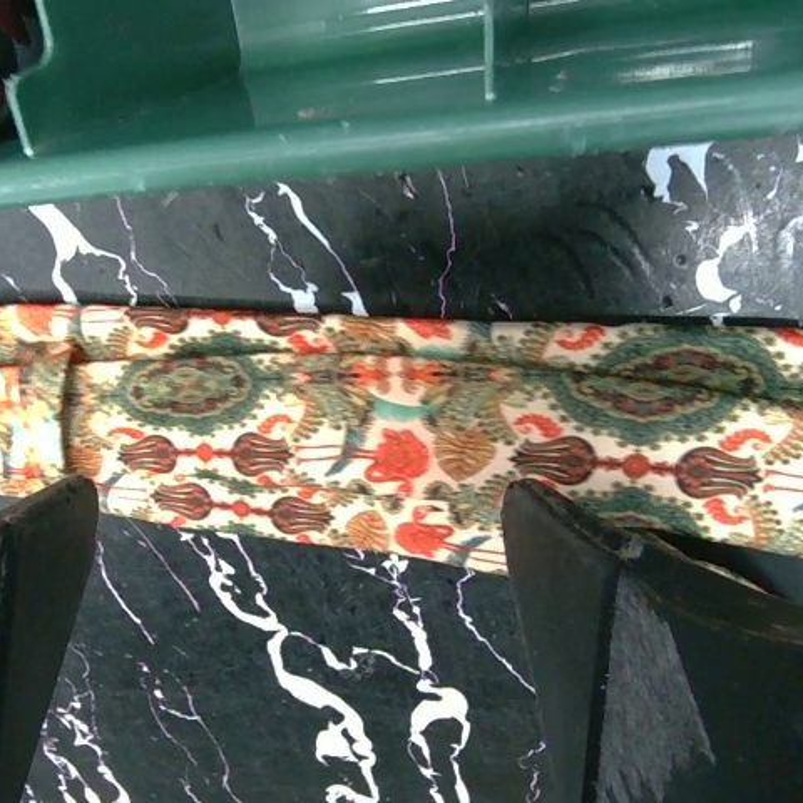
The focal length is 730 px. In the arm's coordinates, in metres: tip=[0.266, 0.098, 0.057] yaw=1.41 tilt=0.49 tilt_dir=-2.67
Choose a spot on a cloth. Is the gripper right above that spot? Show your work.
Cloth: at (335, 430)
Spot straight below the gripper: (338, 425)
Error right in the picture ≈ -0.001 m
Error up in the picture ≈ -0.002 m
Picture right, in the arm's axes = (cos(yaw), sin(yaw)) = (cos(1.41), sin(1.41)) = (0.160, 0.987)
Picture up, in the arm's axes = (-sin(yaw), cos(yaw)) = (-0.987, 0.160)
Move = error right × picture right + error up × picture up = -0.001 × (0.160, 0.987) + (-0.002) × (-0.987, 0.160) = (0.002, -0.001) m
Goal = tip + move = (0.266, 0.098) + (0.002, -0.001) = (0.268, 0.097) m
Length of the move = √(0.002² + (-0.001)²) = 0.002 m
Lined up (within 0.02 m)? 0.002 < 0.02, so yes
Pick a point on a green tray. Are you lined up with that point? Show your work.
Green tray: at (300, 66)
Spot straight below the gripper: (338, 425)
Error right in the picture ≈ -0.013 m
Error up in the picture ≈ 0.078 m
Picture right, in the arm's axes = (cos(yaw), sin(yaw)) = (cos(1.41), sin(1.41)) = (0.160, 0.987)
Picture up, in the arm's axes = (-sin(yaw), cos(yaw)) = (-0.987, 0.160)
Move = error right × picture right + error up × picture up = -0.013 × (0.160, 0.987) + 0.078 × (-0.987, 0.160) = (-0.079, 0.000) m
Goal = tip + move = (0.266, 0.098) + (-0.079, 0.000) = (0.187, 0.098) m
Length of the move = √((-0.079)² + 0.000²) = 0.079 m
Lined up (within 0.02 m)? 0.079 ≥ 0.02, so no
